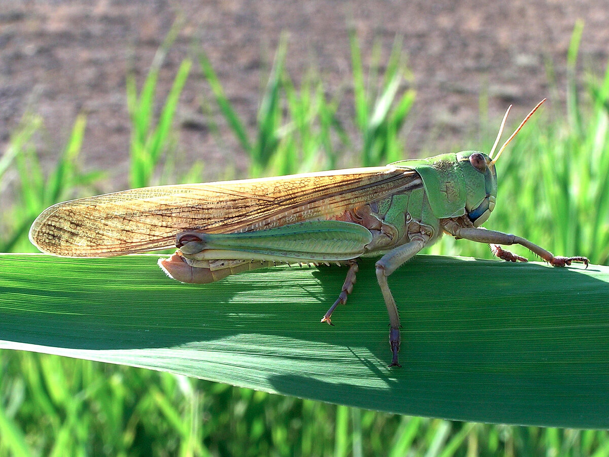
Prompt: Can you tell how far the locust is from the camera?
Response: 0.110 meters

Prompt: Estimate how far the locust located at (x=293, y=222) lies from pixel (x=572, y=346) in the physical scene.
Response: 0.039 meters

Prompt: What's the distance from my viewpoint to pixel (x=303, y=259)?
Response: 0.105 meters

